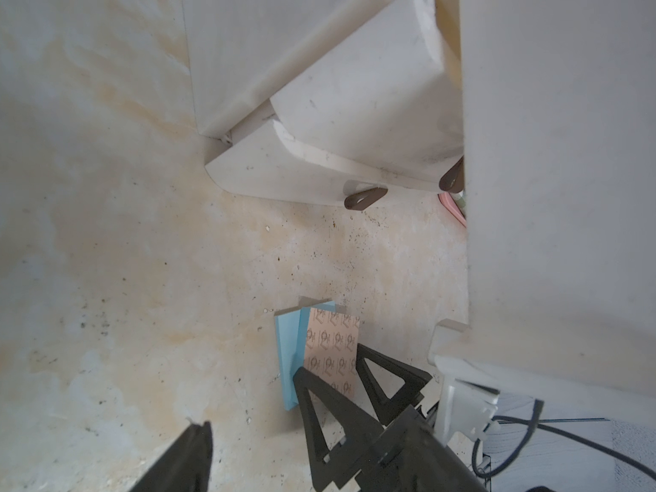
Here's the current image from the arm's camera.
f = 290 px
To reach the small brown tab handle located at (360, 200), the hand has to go right.
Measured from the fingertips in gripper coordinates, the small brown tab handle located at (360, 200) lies 0.056 m right, 0.025 m up and 0.189 m forward.
